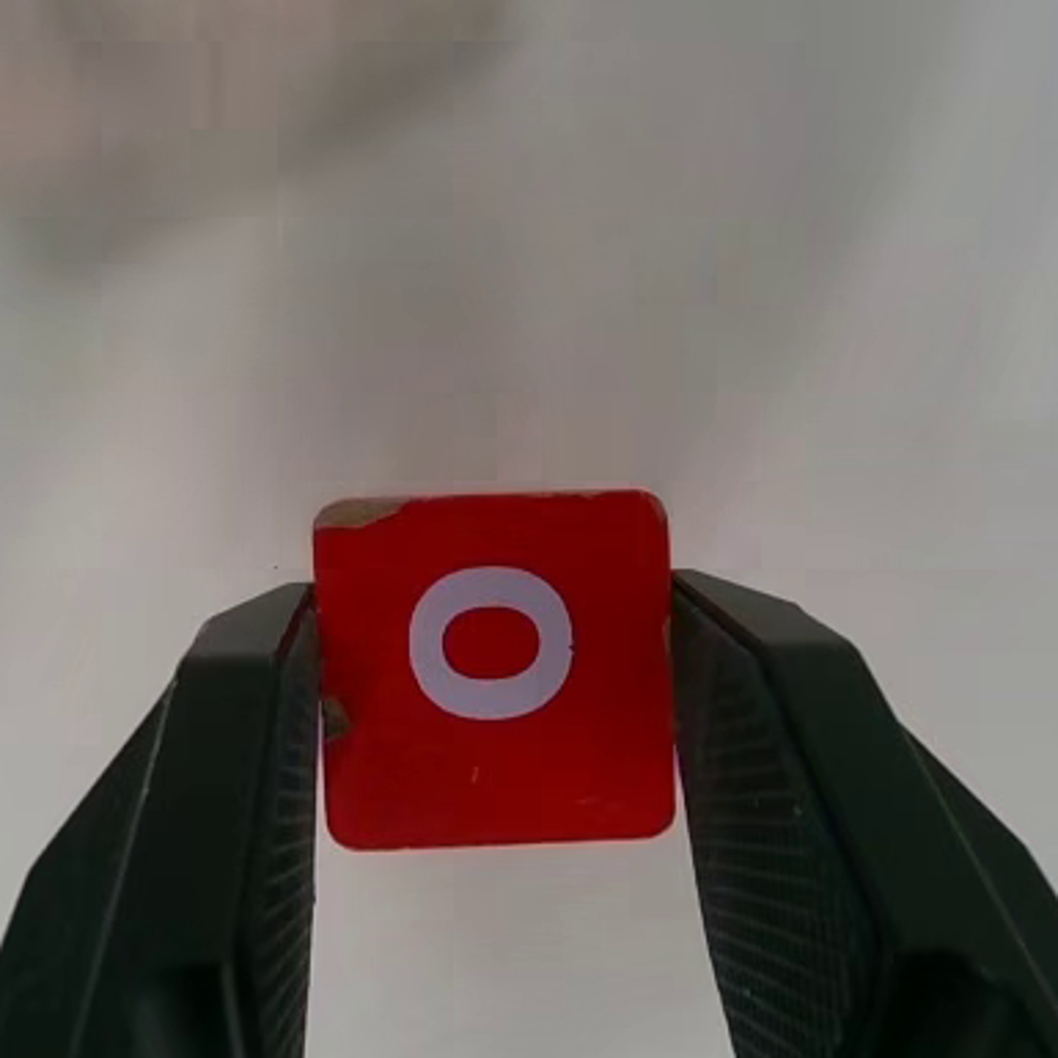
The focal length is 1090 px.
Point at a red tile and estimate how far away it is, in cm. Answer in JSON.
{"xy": [498, 666], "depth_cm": 9.8}
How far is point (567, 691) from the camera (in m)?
0.098
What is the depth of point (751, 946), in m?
0.075
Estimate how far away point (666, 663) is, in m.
0.098
